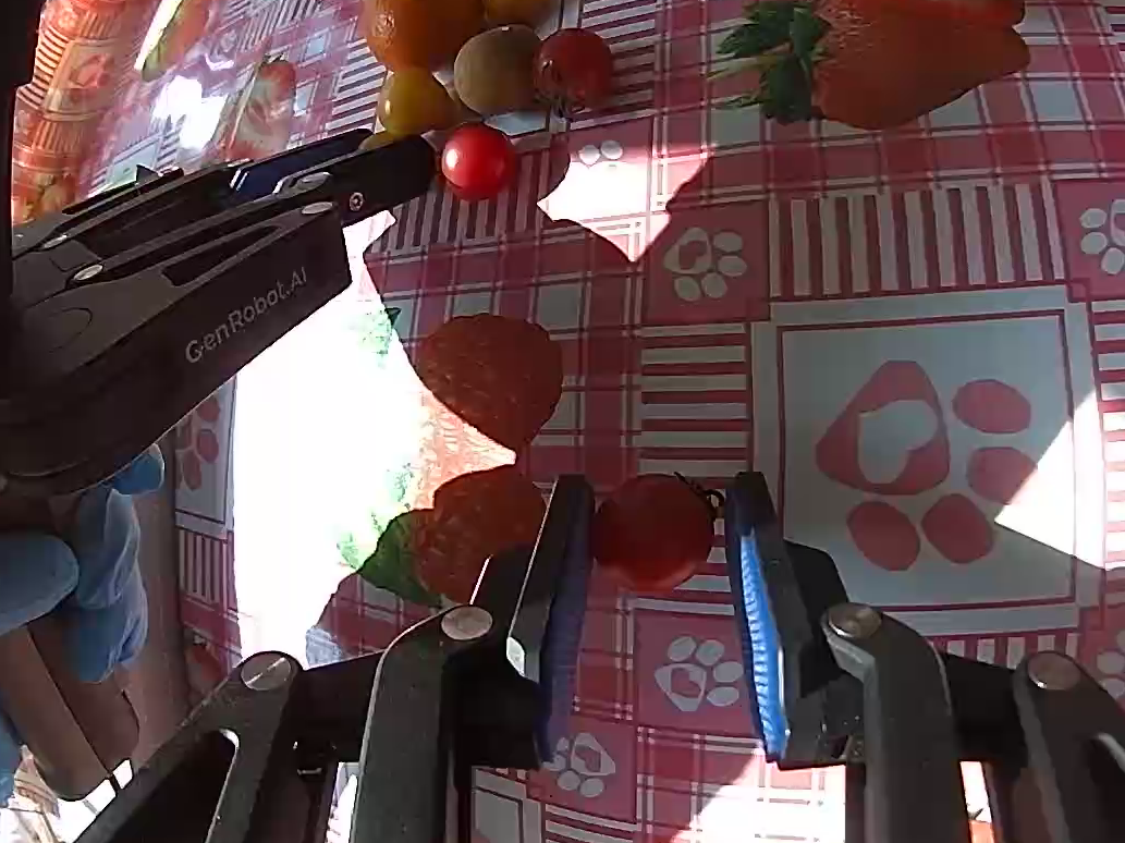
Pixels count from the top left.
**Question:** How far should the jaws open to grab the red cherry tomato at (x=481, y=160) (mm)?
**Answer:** roughly 20 millimetres

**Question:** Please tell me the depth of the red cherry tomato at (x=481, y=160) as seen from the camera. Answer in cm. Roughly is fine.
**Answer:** roughly 17 centimetres

